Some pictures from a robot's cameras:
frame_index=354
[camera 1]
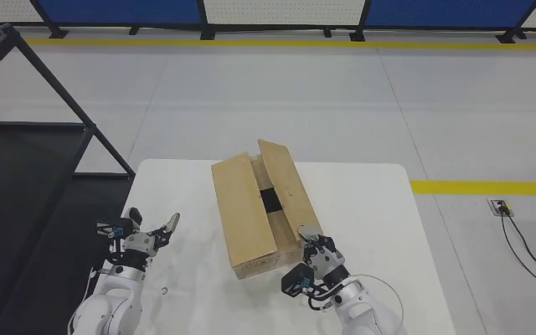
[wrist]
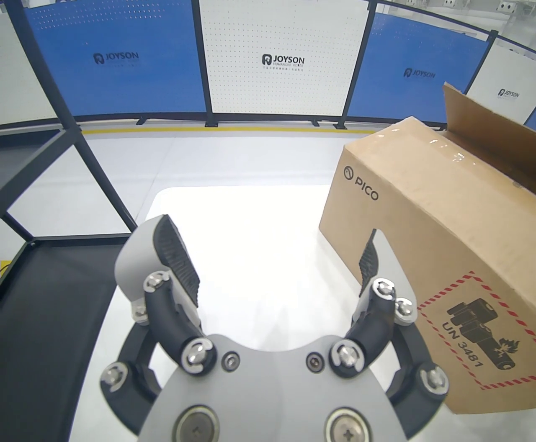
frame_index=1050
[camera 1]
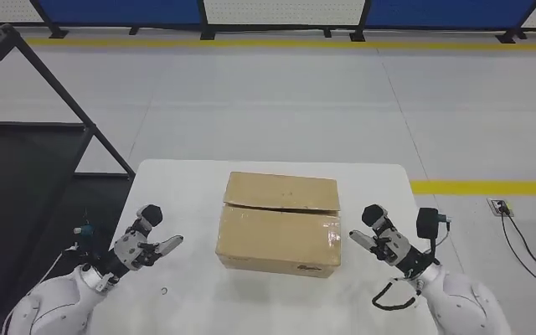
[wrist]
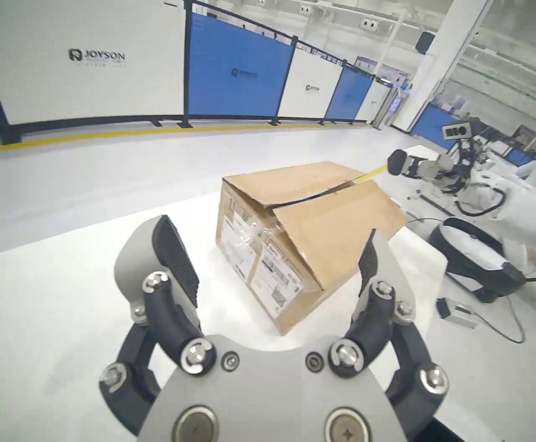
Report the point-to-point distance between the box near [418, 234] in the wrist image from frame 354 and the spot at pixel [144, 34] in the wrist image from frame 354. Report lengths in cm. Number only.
241.8
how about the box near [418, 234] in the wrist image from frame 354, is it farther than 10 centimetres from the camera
Yes.
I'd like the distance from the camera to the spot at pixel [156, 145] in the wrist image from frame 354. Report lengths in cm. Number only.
183.9
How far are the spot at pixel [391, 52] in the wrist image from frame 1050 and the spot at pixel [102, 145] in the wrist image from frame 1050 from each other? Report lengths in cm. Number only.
678.5
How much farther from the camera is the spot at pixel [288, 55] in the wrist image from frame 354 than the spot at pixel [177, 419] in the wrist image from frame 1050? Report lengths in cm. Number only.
180.0
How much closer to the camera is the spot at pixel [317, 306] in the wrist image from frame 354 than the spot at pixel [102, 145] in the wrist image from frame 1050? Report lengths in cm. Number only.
137.6
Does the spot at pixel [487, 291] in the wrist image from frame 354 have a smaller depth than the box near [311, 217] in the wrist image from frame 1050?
Yes.
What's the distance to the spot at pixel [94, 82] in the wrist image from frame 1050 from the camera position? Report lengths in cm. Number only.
158.1
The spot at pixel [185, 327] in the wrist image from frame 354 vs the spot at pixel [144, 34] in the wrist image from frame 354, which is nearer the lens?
spot at pixel [185, 327] in the wrist image from frame 354
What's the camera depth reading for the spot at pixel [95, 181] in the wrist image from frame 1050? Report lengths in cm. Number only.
135.3
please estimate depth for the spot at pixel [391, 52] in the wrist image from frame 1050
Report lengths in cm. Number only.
491.3
